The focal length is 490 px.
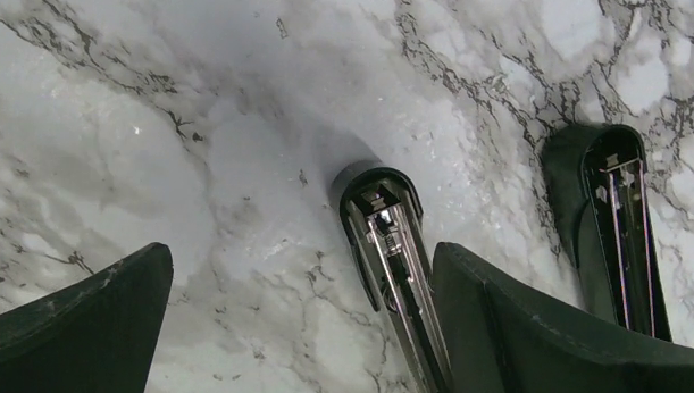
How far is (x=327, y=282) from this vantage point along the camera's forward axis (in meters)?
0.203

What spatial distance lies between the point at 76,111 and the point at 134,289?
79mm

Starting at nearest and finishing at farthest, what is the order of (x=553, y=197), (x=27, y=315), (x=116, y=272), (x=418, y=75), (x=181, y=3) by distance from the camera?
(x=27, y=315) → (x=116, y=272) → (x=181, y=3) → (x=418, y=75) → (x=553, y=197)

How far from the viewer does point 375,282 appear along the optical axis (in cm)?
18.3

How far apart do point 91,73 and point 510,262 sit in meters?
0.180

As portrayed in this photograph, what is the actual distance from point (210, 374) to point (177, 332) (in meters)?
0.025

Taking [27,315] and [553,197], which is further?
[553,197]

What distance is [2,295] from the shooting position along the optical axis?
0.587ft

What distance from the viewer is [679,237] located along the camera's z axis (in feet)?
0.754

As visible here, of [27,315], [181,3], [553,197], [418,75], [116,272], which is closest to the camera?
[27,315]

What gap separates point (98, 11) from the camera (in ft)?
0.498

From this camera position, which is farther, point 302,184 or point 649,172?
point 649,172

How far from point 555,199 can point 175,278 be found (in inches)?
6.24

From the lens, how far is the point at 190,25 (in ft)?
0.520

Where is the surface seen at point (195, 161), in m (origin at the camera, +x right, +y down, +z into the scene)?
(-0.054, -0.012, 0.175)

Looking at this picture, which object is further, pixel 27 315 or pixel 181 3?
pixel 181 3

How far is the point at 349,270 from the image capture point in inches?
7.98

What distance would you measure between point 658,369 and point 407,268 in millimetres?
127

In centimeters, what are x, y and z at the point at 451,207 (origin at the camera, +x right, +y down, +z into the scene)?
(4.2, 0.4, 20.1)

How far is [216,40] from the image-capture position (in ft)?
0.531

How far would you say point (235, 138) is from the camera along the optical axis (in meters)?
0.175

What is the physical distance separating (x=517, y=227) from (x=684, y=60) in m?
0.092

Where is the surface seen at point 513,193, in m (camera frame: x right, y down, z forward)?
(0.068, -0.001, 0.204)
